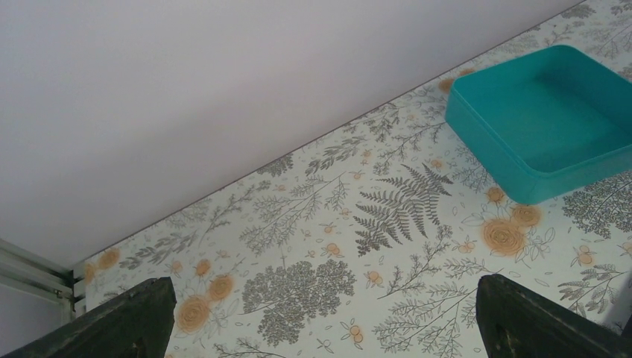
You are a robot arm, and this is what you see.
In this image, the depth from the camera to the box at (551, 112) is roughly 44.9 cm.
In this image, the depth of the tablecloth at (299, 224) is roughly 41.5 cm.
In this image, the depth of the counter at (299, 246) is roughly 39.6 cm.
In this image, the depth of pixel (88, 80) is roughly 30.9 cm.
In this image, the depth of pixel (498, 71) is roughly 45.3 cm.
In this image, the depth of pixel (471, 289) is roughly 33.3 cm.
